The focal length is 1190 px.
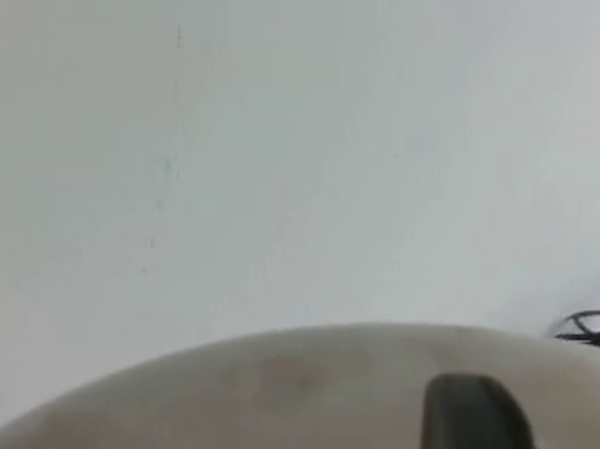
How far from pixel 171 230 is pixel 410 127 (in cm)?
14.7

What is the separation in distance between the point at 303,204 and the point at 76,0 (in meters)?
0.20

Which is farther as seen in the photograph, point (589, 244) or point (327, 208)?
point (589, 244)

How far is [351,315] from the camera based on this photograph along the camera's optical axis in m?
0.68

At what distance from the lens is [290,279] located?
2.014 ft

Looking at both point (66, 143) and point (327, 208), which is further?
point (327, 208)

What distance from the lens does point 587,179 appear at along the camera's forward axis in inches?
31.65

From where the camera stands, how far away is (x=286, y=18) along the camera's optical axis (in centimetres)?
48.0

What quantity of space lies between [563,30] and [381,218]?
0.14 meters

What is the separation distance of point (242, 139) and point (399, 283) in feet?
0.70

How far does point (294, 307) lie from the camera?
0.63 meters

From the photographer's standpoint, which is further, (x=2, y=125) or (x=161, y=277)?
(x=161, y=277)

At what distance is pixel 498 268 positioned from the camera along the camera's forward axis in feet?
2.56

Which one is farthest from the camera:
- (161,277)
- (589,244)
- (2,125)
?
(589,244)

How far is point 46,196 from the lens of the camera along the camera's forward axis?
18.02 inches

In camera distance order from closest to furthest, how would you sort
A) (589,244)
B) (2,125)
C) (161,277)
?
(2,125), (161,277), (589,244)

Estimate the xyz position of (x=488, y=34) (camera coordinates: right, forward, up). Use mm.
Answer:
(94, 604, 95)

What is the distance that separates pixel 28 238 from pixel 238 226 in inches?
4.64

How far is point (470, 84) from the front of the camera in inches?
24.43

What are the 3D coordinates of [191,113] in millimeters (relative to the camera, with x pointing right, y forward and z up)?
(-44, 480, 45)

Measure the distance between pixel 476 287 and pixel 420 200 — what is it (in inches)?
5.32

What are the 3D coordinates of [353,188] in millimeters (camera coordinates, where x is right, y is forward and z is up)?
(27, 601, 18)

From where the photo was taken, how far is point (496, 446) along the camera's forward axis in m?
0.10
